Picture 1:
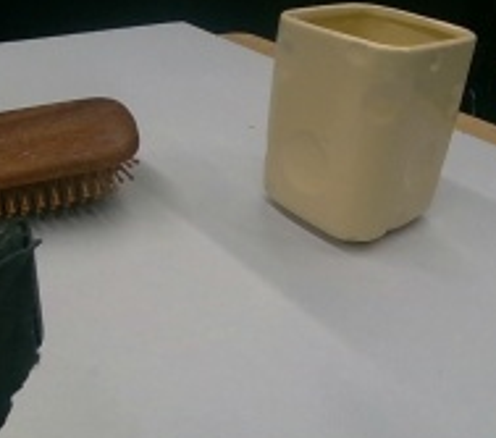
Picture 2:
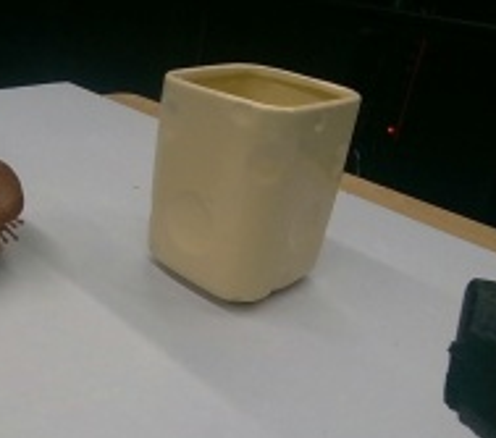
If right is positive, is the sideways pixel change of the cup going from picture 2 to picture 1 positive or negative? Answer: positive
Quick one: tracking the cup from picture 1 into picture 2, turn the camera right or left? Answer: left
